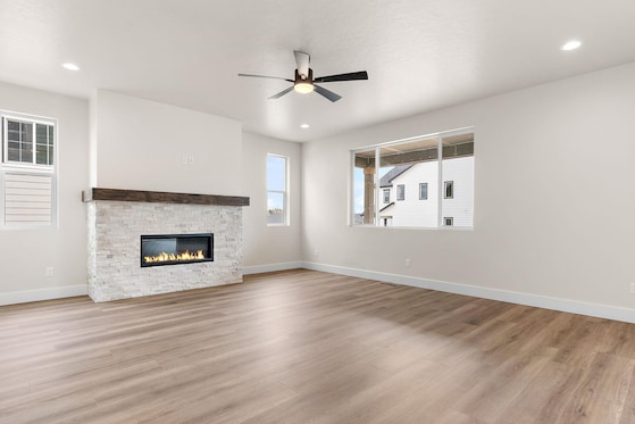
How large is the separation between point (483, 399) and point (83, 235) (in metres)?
5.75

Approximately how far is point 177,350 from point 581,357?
3.57m

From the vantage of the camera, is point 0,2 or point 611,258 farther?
point 611,258

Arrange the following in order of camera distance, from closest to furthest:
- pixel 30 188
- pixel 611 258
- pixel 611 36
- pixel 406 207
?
pixel 611 36 < pixel 611 258 < pixel 30 188 < pixel 406 207

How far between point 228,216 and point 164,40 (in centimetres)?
323

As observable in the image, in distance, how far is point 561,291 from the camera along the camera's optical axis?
430 cm

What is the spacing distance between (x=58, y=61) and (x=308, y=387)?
179 inches

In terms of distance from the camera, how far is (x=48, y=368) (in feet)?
8.62

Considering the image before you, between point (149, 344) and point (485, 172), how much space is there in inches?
195

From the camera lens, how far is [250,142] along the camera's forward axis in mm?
7217

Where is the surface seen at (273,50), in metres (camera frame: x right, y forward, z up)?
(-0.48, 3.67, 1.75)

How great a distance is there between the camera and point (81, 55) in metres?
3.83

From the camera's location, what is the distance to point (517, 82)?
176 inches

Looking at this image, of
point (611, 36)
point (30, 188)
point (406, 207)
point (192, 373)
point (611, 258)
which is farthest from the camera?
point (406, 207)

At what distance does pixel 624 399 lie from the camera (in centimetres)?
217

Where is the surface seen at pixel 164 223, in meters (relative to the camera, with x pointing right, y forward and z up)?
(-2.47, 5.38, -0.19)

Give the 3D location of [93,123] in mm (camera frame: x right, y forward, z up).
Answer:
(-3317, 5015, 1308)

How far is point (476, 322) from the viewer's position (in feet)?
12.5

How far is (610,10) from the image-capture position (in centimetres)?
291

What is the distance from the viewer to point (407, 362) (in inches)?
108

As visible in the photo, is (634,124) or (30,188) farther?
(30,188)

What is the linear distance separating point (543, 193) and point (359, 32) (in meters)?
3.29

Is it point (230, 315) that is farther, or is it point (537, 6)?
point (230, 315)
